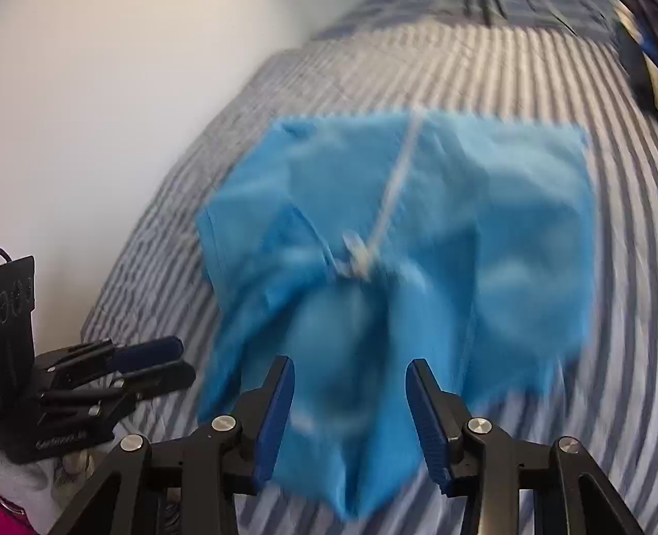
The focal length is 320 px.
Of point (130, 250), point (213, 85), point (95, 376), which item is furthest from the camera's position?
point (213, 85)

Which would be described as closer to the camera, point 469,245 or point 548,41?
point 469,245

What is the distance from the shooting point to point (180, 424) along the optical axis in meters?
0.229

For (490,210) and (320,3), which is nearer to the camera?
(490,210)

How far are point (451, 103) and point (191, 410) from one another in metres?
0.380

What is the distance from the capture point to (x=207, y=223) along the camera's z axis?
270mm

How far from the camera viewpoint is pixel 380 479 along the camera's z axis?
0.466 feet

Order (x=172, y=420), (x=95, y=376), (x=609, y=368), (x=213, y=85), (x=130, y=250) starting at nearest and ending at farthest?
1. (x=609, y=368)
2. (x=95, y=376)
3. (x=172, y=420)
4. (x=130, y=250)
5. (x=213, y=85)

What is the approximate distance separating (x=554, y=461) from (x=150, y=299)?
365 mm

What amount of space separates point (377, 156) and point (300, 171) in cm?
6.6

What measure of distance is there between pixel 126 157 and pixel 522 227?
0.520m

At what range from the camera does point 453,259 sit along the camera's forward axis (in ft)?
0.559

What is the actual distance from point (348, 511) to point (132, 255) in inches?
15.28

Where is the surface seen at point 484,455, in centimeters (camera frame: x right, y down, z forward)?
(3.5, 4.2, 5.7)

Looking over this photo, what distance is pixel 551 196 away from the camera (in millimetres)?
150

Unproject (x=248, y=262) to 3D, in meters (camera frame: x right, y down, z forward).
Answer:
(-0.058, -0.004, 0.227)

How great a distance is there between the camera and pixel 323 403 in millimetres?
170

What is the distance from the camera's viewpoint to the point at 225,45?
482mm

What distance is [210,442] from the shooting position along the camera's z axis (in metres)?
0.070

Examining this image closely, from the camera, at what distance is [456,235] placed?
17.2 cm

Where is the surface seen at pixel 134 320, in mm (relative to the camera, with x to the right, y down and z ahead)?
(-223, 58, 313)

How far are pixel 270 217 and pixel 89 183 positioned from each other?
35.2 cm

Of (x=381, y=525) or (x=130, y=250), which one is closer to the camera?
(x=381, y=525)
